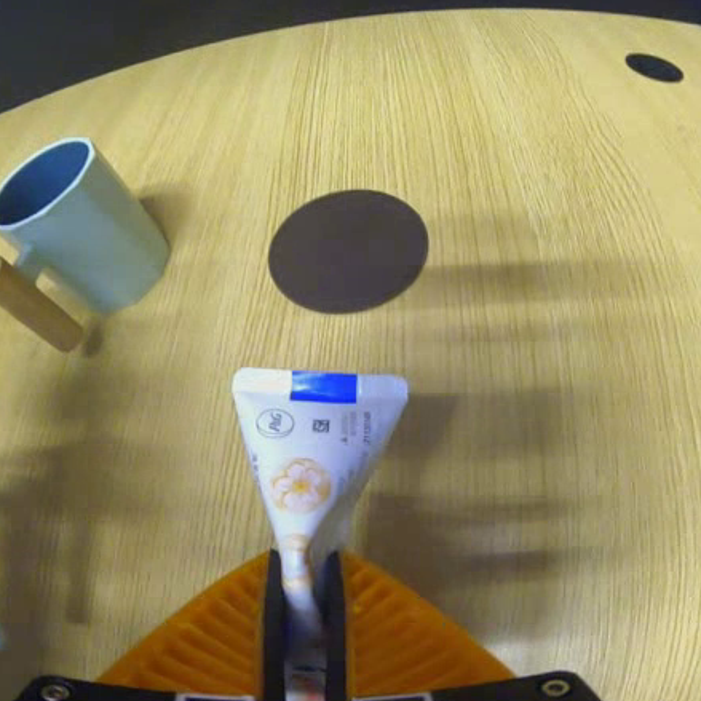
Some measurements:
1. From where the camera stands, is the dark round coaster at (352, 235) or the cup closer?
cup
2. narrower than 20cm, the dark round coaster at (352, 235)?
Yes
